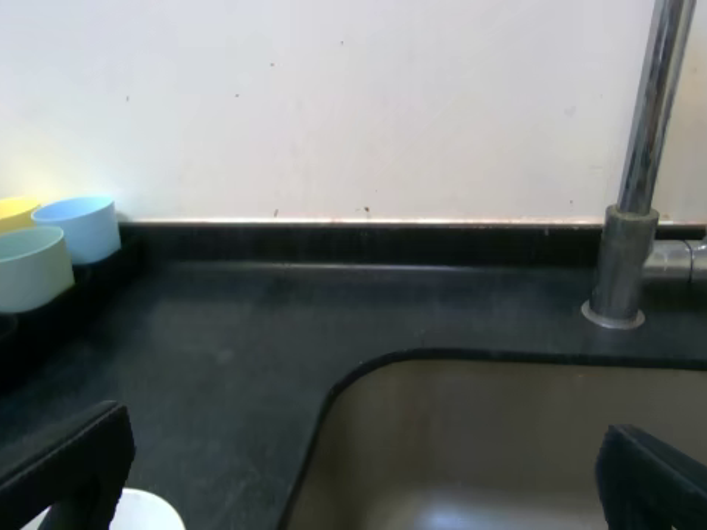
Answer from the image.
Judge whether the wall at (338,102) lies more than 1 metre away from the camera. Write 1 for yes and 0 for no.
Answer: 0
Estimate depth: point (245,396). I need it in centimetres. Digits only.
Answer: 34.7
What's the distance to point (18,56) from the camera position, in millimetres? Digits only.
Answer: 493
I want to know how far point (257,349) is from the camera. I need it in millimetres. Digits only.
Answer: 394
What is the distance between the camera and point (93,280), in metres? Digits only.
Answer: 0.460
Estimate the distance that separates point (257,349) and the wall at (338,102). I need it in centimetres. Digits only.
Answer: 23.9
